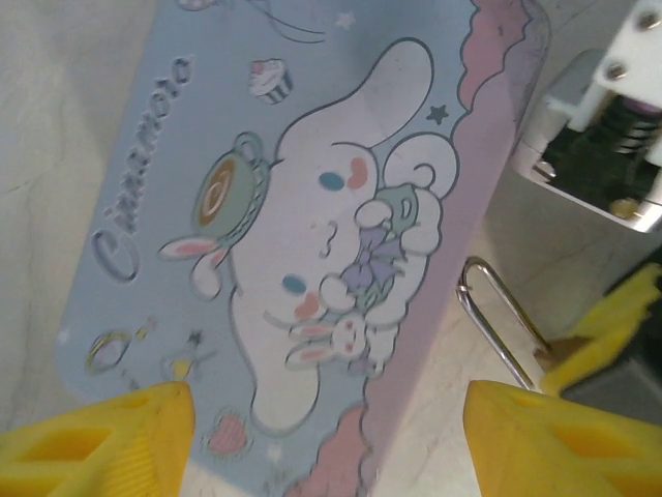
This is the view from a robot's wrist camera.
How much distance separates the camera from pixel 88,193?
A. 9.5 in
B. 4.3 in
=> A. 9.5 in
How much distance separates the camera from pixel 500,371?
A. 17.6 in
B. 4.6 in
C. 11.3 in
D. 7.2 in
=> D. 7.2 in
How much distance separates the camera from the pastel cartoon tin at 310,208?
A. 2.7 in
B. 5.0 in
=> B. 5.0 in
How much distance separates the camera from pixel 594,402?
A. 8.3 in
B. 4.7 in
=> B. 4.7 in
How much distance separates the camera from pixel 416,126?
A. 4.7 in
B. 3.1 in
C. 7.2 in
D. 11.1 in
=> A. 4.7 in
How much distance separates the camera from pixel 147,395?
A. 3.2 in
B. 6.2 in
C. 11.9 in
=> A. 3.2 in
